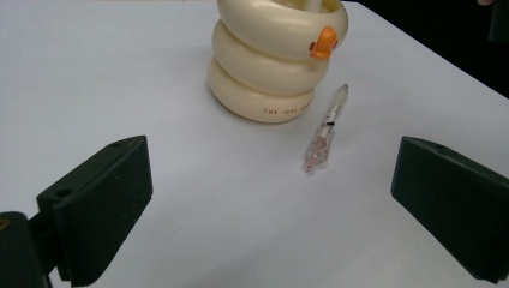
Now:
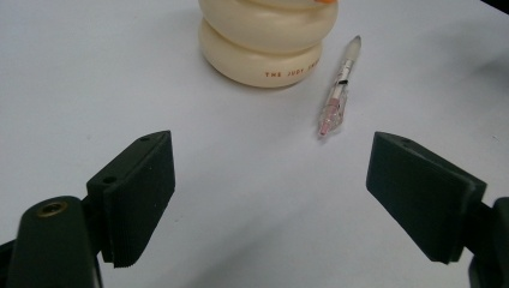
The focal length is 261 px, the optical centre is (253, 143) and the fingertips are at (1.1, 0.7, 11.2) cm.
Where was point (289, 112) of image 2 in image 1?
[282, 145]
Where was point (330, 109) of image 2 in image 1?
[317, 146]
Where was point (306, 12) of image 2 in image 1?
[302, 64]
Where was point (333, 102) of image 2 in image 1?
[320, 140]
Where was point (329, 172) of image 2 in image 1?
[313, 201]
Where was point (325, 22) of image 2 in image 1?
[318, 73]
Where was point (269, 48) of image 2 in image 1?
[268, 89]
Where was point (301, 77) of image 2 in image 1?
[294, 116]
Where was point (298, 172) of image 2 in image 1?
[286, 198]
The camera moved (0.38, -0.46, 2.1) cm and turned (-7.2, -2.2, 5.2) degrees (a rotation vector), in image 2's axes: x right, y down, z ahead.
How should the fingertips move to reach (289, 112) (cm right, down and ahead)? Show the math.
In image 1: (282, 145)
Lens distortion: small
Without the rotation = (282, 145) rotated by (7.2, 2.2, -5.2) degrees = (291, 109)
Parallax in y = 109 - 112 = -3 px, too small to triangulate
Depth ≈ 19.6 cm
Right of the camera = (x - centre x) · depth / focal length = (289 - 253) · 19.6 / 261 = 2.7 cm
Down from the camera = (y - centre y) · depth / focal length = (112 - 143) · 19.6 / 261 = -2.3 cm
From the fingertips = (right, down, depth) - fingertips = (2.7, -2.3, 19.6) - (1.1, 0.7, 11.2) = (1.6, -3.0, 8.4) cm
If I closed now, would that point be between the fingertips? no
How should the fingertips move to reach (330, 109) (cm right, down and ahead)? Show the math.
In image 1: (317, 146)
Lens distortion: small
Without the rotation = (317, 146) rotated by (7.2, 2.2, -5.2) degrees = (327, 107)
Parallax in x = 327 - 330 = -3 px, too small to triangulate
Depth ≈ 19.2 cm
Right of the camera = (x - centre x) · depth / focal length = (330 - 253) · 19.2 / 261 = 5.7 cm
Down from the camera = (y - centre y) · depth / focal length = (109 - 143) · 19.2 / 261 = -2.5 cm
From the fingertips = (right, down, depth) - fingertips = (5.7, -2.5, 19.2) - (1.1, 0.7, 11.2) = (4.6, -3.2, 8.0) cm
If I closed now, would that point be between the fingertips? no
